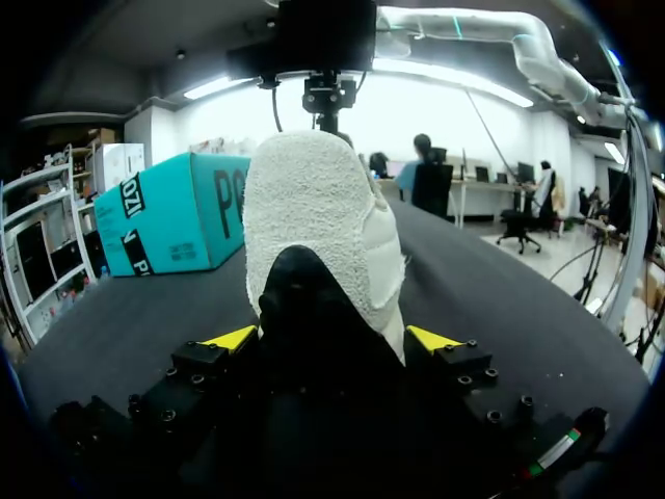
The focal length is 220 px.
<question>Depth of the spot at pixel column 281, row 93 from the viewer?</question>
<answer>8.2 ft</answer>
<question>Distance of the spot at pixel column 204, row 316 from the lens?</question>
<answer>0.5 ft</answer>
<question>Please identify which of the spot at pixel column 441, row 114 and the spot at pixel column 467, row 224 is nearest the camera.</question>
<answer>The spot at pixel column 441, row 114</answer>
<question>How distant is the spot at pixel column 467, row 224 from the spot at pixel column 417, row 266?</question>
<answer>11.8 ft</answer>
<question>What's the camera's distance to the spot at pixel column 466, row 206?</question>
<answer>10.2 ft</answer>
